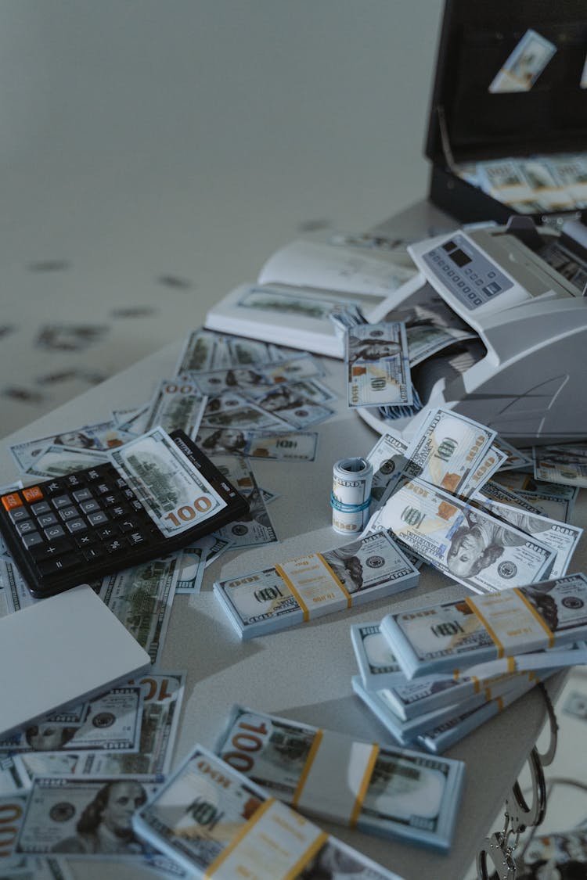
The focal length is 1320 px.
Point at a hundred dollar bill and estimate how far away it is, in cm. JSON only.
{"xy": [345, 777], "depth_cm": 79.2}
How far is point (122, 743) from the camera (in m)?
0.822
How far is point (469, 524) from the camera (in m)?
0.940
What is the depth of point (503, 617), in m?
0.849
